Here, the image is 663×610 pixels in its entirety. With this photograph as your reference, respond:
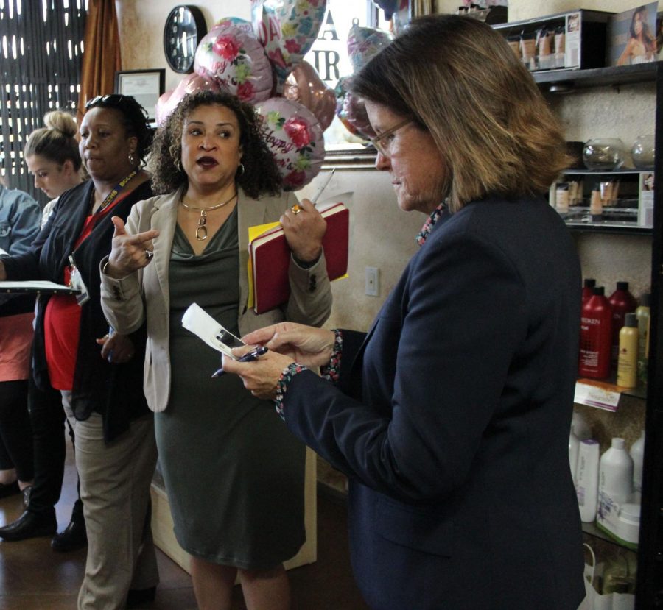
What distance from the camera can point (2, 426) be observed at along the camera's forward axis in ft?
11.3

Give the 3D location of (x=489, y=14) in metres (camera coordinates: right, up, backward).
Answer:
(0.49, 0.91, -2.34)

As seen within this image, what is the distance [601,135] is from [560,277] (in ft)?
4.61

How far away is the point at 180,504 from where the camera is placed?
6.77 feet

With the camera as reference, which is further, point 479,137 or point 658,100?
point 658,100

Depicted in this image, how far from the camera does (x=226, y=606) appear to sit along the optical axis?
2.15 metres

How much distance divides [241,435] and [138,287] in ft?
1.62

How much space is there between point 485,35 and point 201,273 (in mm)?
1137

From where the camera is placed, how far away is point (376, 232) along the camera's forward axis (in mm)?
3227

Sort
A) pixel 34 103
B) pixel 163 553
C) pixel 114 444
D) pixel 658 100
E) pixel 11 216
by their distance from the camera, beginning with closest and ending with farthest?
pixel 658 100
pixel 114 444
pixel 163 553
pixel 11 216
pixel 34 103

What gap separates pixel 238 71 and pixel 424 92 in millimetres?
1660

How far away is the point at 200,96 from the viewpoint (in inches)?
82.3

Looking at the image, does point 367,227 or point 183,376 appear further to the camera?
point 367,227

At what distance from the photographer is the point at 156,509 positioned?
303 centimetres

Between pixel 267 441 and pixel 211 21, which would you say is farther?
pixel 211 21

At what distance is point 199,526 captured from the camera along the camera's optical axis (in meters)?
2.04

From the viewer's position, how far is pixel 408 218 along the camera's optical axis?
10.0ft

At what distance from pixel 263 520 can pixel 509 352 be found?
124 centimetres

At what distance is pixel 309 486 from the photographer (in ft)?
9.45

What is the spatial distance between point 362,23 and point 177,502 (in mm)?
2230

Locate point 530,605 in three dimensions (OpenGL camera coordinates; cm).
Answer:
(28, -43, -106)

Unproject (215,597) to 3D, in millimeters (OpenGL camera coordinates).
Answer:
(-330, -831, -2133)

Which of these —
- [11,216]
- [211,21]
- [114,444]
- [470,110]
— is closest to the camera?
[470,110]
